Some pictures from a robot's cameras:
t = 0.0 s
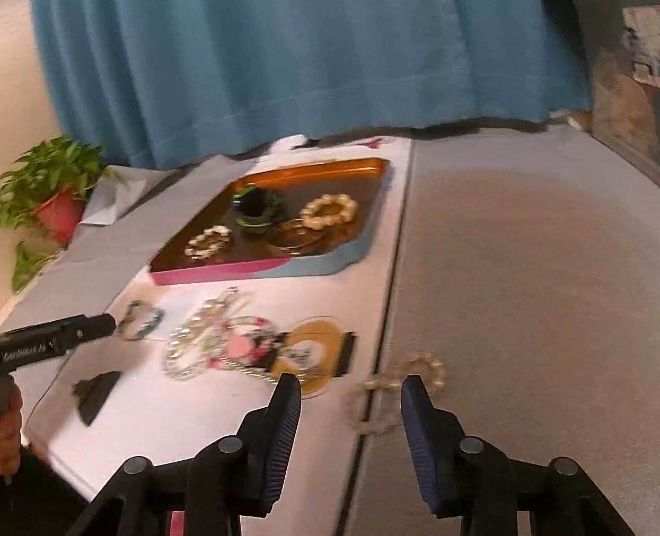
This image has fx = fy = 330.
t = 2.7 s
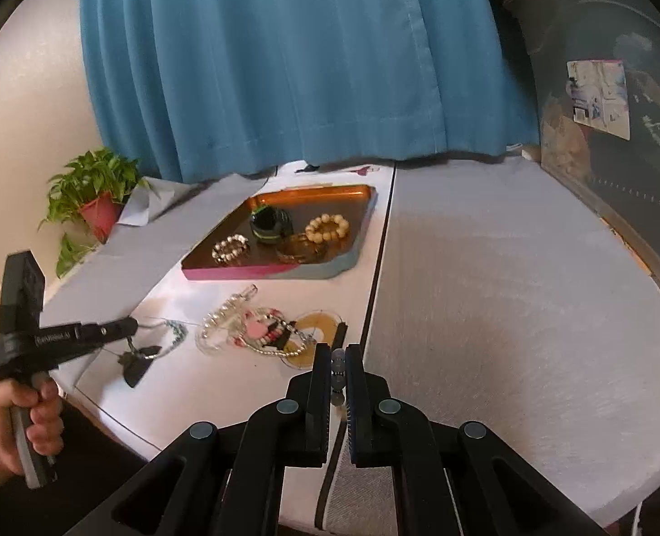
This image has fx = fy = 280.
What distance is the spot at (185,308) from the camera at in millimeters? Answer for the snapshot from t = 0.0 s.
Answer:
265
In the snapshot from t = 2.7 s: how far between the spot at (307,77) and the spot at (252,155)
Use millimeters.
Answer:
253
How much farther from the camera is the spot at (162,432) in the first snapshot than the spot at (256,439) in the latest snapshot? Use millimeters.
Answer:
101
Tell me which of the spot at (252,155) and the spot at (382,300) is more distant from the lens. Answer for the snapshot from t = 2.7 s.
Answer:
spot at (252,155)
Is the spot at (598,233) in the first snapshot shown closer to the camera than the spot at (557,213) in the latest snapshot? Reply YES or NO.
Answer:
YES
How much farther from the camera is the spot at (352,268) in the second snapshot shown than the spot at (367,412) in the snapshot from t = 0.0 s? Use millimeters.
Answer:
142
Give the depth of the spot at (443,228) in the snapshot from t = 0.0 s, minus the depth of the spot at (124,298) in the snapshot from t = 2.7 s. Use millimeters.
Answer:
-75
